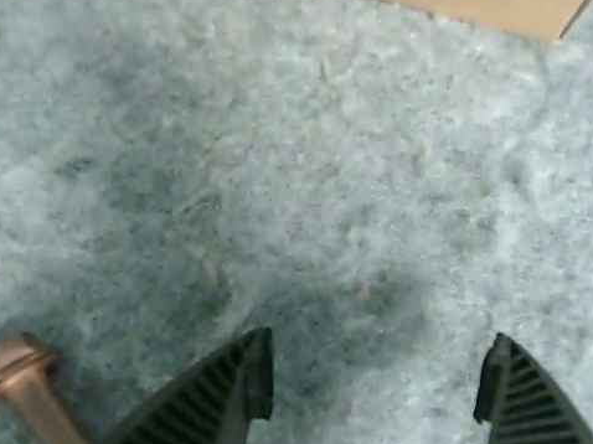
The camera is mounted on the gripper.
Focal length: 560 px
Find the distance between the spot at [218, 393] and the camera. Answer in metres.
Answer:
0.103
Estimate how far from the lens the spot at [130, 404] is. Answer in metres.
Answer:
0.146
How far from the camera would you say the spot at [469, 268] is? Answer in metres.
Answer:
0.159
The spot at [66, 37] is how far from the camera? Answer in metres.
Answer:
0.182
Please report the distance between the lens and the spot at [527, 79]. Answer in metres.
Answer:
0.180
